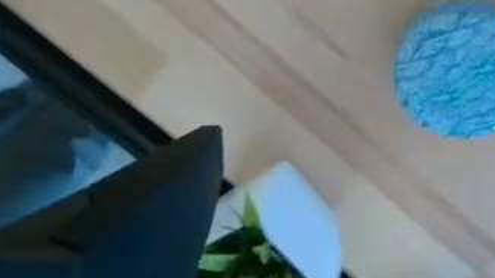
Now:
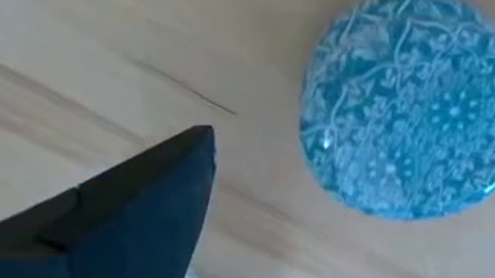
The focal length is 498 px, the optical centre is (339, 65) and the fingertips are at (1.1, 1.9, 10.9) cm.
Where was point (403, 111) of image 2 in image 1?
[458, 62]
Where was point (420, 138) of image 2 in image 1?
[465, 81]
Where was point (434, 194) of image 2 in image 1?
[467, 120]
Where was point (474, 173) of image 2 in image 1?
[494, 110]
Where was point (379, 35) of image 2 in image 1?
[451, 18]
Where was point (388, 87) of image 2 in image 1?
[450, 47]
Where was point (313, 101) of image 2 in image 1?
[405, 49]
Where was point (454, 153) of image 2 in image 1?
[484, 95]
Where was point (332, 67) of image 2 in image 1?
[418, 32]
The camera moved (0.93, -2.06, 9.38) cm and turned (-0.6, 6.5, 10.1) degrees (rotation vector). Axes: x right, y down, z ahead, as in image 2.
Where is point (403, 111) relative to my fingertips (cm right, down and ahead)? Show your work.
Match in image 1: (458, 62)
Lens distortion: small
Without the rotation = (458, 62) rotated by (0.6, -6.5, -10.1) degrees = (397, 41)
Disparity in y = 41 − 111 = -70 px
Pixels from centre = 41 − 65 = -24 px
Depth = (focal length × move down − pixels from centre × move ahead) / disparity = (498 × (-2.06) − (-24) × 9.38) / (-70) = (-1025.88 − (-225.12)) / (-70) = -800.76 / (-70) = 11.4 cm
Right of the camera = (x − centre x) × depth / focal length = (403 − 339) × 11.4 / 498 = 1.5 cm
Down from the camera = (y − centre y) × depth / focal length = (111 − 65) × 11.4 / 498 = 1.1 cm
From the fingertips = (right, down, depth) − fingertips = (1.5, 1.1, 11.4) − (1.1, 1.9, 10.9) = (0.4, -0.8, 0.5) cm
Between the fingers? maybe
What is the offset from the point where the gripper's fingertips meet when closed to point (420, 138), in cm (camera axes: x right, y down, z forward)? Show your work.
Match in image 1: (465, 81)
Lens distortion: small
Without the rotation = (465, 81) rotated by (0.6, -6.5, -10.1) degrees = (407, 59)
Disparity in y = 59 − 138 = -79 px
Pixels from centre = 59 − 65 = -6 px
Depth = (focal length × move down − pixels from centre × move ahead) / disparity = (498 × (-2.06) − (-6) × 9.38) / (-79) = (-1025.88 − (-56.28)) / (-79) = -969.6 / (-79) = 12.3 cm
Right of the camera = (x − centre x) × depth / focal length = (420 − 339) × 12.3 / 498 = 2.0 cm
Down from the camera = (y − centre y) × depth / focal length = (138 − 65) × 12.3 / 498 = 1.8 cm
From the fingertips = (right, down, depth) − fingertips = (2.0, 1.8, 12.3) − (1.1, 1.9, 10.9) = (0.9, -0.1, 1.4) cm
Between the fingers? maybe
